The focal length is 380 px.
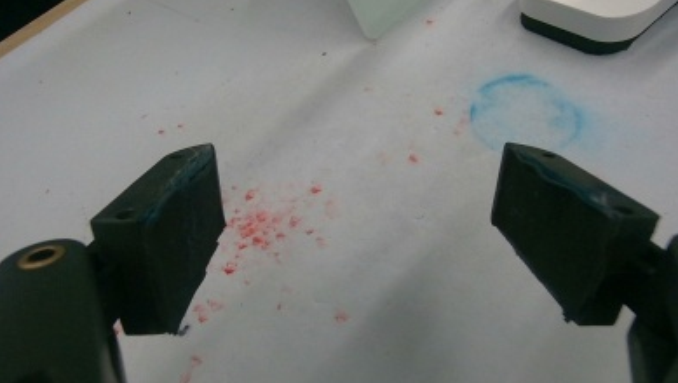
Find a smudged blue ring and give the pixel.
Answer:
(527, 114)

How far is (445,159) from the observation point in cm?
16.6

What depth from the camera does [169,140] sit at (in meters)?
0.22

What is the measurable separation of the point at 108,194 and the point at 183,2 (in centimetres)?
18.6

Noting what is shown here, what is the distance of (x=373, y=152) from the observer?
0.18 m

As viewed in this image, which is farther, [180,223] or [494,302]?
[494,302]

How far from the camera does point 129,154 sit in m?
0.22

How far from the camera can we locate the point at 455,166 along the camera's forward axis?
0.534 feet

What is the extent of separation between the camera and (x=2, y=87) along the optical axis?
0.981 ft

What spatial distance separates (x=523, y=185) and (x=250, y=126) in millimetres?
153

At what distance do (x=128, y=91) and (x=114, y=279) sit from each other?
22.5cm

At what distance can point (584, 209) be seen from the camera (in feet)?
0.24

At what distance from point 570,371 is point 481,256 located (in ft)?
0.14

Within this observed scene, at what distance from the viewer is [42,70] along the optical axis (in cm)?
30.0

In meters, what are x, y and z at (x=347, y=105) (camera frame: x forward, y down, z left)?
(0.198, -0.045, -0.005)

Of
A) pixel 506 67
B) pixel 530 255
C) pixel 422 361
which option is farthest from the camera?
pixel 506 67

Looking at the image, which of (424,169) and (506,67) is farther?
(506,67)

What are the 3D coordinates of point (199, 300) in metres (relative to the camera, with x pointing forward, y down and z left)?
(0.157, 0.045, 0.058)
